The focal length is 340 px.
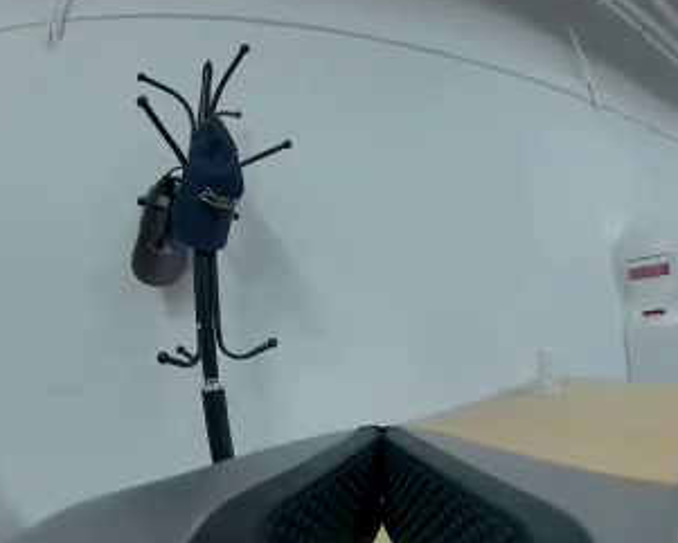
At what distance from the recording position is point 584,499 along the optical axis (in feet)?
0.153

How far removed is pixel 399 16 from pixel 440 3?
1.014 ft

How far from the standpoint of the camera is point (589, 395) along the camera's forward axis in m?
0.808

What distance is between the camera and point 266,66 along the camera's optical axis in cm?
101.0

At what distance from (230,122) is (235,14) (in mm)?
462

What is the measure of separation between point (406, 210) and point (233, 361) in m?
0.680

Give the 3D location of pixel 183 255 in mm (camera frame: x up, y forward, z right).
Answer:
(39, 829, -392)

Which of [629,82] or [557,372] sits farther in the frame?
[629,82]

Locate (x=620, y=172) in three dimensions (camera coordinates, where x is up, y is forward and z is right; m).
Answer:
(0.566, 1.502, 1.576)

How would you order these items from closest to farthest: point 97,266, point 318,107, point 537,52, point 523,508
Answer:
point 523,508 → point 97,266 → point 318,107 → point 537,52

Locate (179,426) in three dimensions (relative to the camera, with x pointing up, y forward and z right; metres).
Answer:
(-0.386, 0.781, -0.404)

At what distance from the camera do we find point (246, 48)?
26.56 inches

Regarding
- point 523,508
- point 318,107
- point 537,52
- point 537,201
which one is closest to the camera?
point 523,508

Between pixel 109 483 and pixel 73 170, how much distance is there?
81.5 cm

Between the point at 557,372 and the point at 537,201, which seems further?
the point at 537,201

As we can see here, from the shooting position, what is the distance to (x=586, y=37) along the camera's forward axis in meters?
1.705

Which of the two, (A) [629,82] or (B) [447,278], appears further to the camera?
(A) [629,82]

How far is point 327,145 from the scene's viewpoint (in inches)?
40.22

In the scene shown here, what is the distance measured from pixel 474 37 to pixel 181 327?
66.43 inches

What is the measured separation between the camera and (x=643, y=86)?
1868mm

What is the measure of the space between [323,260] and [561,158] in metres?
1.251

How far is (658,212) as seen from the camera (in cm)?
158.7

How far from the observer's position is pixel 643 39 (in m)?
2.103
